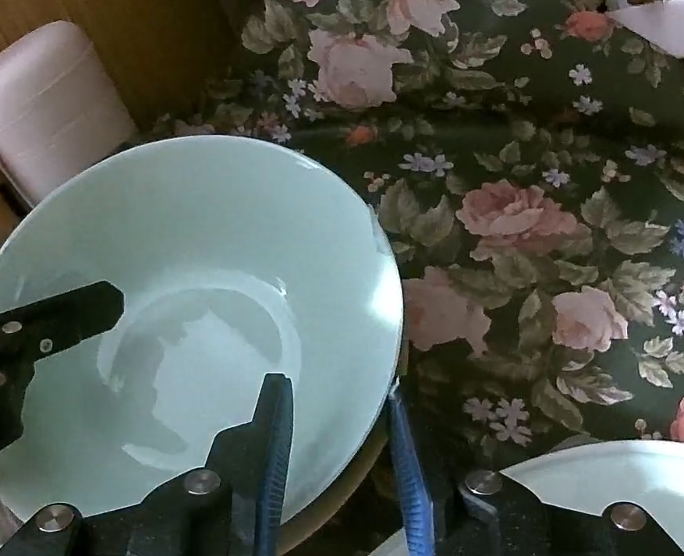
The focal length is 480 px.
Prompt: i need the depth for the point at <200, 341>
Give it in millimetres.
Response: about 161 millimetres

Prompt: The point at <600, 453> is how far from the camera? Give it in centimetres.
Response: about 12.5 centimetres

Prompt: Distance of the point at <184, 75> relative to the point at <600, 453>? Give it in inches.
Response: about 13.7 inches

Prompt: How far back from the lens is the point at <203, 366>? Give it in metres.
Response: about 0.157 metres

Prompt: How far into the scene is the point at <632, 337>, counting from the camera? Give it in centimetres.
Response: about 18.0 centimetres

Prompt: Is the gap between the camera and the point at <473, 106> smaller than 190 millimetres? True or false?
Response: false

